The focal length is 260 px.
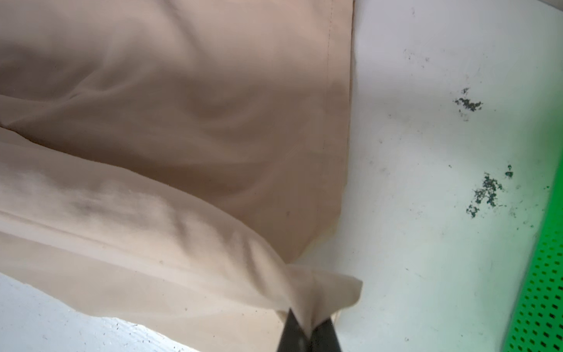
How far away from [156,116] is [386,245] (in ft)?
0.883

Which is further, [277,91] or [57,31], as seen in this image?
[57,31]

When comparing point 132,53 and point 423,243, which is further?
point 132,53

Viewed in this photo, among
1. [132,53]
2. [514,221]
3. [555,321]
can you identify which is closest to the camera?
[555,321]

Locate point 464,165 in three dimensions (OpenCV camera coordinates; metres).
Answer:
(0.194, -0.011, 0.256)

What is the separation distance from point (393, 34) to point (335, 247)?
8.95 inches

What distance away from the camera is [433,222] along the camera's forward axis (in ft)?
0.841

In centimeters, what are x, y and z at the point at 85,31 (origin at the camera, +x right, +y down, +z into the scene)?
(-21.5, -15.1, 30.7)

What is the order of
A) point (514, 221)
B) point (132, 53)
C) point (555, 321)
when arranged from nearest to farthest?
point (555, 321)
point (514, 221)
point (132, 53)

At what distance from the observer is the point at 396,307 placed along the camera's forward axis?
25.7 cm

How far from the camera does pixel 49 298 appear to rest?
299 millimetres

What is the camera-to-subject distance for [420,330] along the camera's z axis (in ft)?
0.830

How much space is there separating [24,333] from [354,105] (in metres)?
0.403

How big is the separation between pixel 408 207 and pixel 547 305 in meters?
0.129

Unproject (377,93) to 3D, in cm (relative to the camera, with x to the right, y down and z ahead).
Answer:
(10.6, -8.4, 27.0)

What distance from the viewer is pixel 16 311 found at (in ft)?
0.991

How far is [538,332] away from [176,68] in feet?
1.340

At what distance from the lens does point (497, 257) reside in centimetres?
24.7

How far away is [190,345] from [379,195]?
23.4 centimetres

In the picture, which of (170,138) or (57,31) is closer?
(170,138)

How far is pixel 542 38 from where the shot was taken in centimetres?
25.2

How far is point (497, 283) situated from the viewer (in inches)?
9.68

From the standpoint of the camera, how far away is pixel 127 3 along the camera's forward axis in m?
0.306
